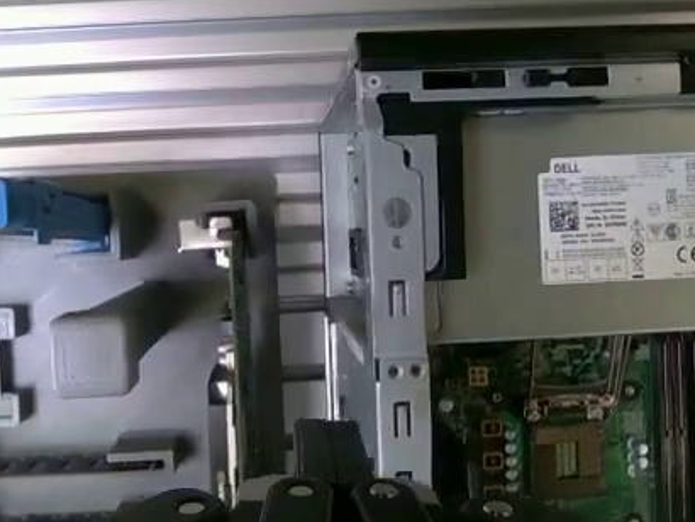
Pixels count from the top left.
(1) how far apart the grey holder at (85, 355) and point (534, 365)
[inches] Reply in plain English.
Solution: About 9.8 inches, straight-line.
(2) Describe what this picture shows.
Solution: An overhead view shows an open Dell computer with its green circuit board exposed, beside a grey fixture holding parts on a ribbed metal surface, with dark gripper fingers at the bottom edge.
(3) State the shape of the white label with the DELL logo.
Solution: Roughly rectangular, with a stepped edge
(4) Need depth of the grey holder at (85, 355) from the camera. [inches] Reply in plain English.
Solution: It's roughly 8.9 inches from the lens.
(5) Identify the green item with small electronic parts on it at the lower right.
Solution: It is a computer circuit board, likely the motherboard.
